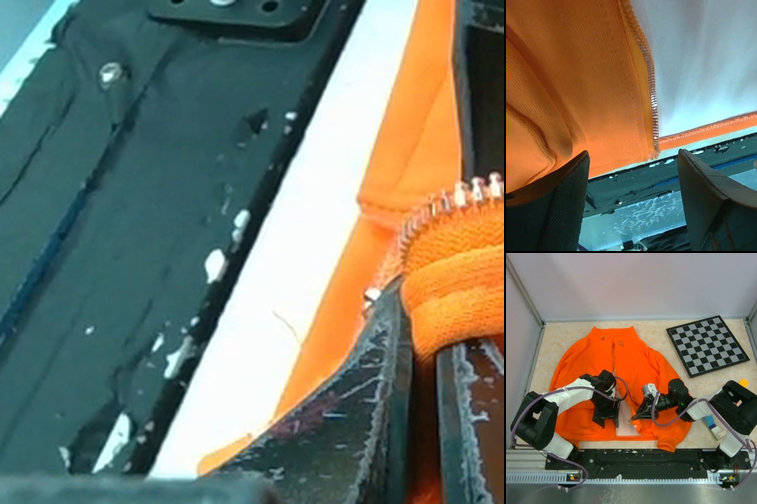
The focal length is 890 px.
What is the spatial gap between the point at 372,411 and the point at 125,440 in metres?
0.181

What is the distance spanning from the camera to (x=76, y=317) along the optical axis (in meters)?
0.295

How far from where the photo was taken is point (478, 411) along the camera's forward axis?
93mm

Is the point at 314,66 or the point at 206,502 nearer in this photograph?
the point at 206,502

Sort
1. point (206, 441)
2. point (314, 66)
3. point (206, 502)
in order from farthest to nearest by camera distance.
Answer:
point (314, 66)
point (206, 441)
point (206, 502)

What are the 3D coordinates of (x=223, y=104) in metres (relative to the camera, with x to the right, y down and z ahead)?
(-0.009, -0.054, 0.328)

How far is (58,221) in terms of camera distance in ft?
1.038

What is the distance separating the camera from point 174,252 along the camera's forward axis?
298 mm

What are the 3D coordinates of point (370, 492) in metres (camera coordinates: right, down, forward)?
(0.010, 0.020, 0.075)

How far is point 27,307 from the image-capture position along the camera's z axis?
0.303 m

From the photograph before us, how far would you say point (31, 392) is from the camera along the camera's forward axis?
28.5 centimetres

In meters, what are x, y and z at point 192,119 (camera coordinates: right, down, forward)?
(-0.020, -0.048, 0.328)

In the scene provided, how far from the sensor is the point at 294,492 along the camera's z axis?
7.4cm

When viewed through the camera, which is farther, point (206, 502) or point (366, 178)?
point (366, 178)

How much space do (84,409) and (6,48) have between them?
0.565 feet

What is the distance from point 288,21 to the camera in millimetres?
332

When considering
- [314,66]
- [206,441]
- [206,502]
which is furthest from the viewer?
[314,66]

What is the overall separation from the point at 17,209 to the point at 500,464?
0.268 metres

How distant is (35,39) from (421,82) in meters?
0.165

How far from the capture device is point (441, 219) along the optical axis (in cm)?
12.0

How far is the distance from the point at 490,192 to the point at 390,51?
0.214m

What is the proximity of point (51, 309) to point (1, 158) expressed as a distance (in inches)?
2.79

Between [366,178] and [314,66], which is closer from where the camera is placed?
[366,178]
